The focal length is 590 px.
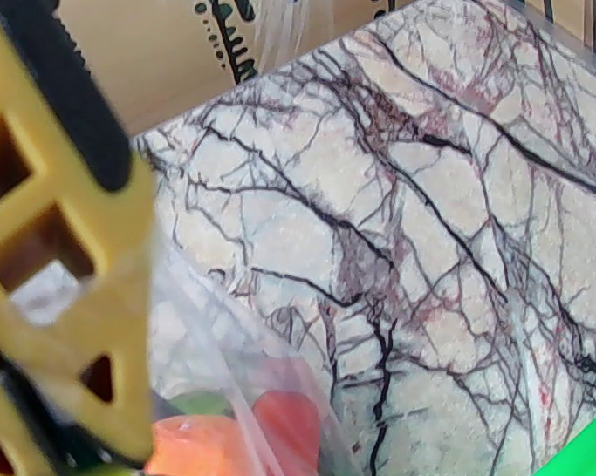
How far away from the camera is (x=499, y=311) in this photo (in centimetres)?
39.1

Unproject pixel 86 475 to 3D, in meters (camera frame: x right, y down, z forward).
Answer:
(-0.025, 0.031, 0.067)

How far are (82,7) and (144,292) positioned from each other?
0.57 m

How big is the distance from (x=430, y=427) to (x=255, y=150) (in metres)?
0.31

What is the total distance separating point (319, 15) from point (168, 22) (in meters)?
0.19

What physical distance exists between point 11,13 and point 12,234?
0.081 feet

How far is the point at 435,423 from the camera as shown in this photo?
0.35 m

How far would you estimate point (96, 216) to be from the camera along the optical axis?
0.06 m

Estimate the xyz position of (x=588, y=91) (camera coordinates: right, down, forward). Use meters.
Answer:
(0.285, -0.122, 0.484)

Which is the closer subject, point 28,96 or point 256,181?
point 28,96

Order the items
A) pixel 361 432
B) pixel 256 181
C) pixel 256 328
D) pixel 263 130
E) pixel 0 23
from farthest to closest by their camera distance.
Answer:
pixel 263 130 > pixel 256 181 > pixel 256 328 > pixel 361 432 > pixel 0 23

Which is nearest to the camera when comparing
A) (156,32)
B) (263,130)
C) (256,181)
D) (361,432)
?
(361,432)

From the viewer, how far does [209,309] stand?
0.45 m

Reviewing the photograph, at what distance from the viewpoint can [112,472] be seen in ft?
0.23

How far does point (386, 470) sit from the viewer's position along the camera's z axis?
13.56 inches

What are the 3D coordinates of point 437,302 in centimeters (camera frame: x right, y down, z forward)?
(10.2, 4.7, 40.8)

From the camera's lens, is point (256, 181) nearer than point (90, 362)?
No

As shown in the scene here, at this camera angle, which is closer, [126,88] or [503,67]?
[503,67]

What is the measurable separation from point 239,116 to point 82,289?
1.760ft

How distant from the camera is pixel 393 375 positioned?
38.4cm

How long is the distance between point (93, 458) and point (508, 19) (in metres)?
0.62

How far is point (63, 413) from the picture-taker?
0.06 m

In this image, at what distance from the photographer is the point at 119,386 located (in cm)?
6.5
